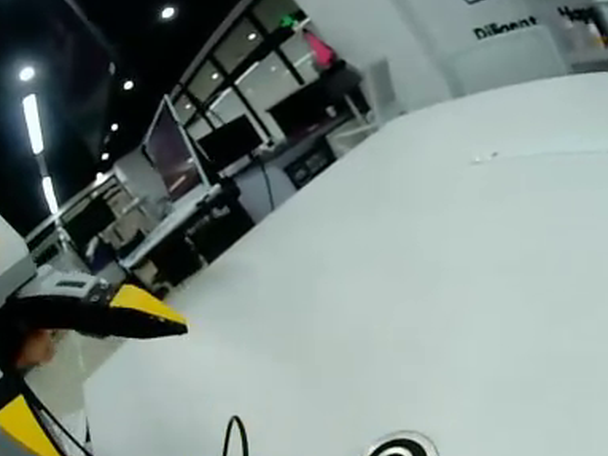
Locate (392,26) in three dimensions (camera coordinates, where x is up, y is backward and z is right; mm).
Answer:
(1289, -1808, 600)

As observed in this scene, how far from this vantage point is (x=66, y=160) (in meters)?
3.53

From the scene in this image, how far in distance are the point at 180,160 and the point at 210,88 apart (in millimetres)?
3719

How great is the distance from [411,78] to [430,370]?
208.7 centimetres

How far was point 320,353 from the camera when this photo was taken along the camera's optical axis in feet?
0.81

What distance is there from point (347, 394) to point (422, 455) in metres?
0.08

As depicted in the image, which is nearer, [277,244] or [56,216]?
[277,244]

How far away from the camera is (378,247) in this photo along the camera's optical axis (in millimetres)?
352

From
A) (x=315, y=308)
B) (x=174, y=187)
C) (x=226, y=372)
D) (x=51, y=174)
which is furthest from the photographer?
(x=51, y=174)

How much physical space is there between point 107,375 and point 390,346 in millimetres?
447

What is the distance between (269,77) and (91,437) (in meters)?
3.70

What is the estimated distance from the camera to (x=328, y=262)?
38.5 cm

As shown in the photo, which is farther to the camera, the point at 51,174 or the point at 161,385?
the point at 51,174

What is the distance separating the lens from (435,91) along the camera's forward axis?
1.84 metres

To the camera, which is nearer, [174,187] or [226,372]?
[226,372]

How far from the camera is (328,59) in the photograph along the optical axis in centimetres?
216.1

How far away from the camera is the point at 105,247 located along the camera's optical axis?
3.28m

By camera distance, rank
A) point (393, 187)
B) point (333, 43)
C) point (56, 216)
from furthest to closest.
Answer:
point (56, 216)
point (333, 43)
point (393, 187)

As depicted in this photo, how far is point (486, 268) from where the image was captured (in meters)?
0.23

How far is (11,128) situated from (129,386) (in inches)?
129.05

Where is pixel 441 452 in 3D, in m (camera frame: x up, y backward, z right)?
(-0.103, -0.128, 0.073)

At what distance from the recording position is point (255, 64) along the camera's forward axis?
3.43 meters

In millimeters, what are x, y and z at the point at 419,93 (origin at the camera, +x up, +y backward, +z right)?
(855, -1901, 733)
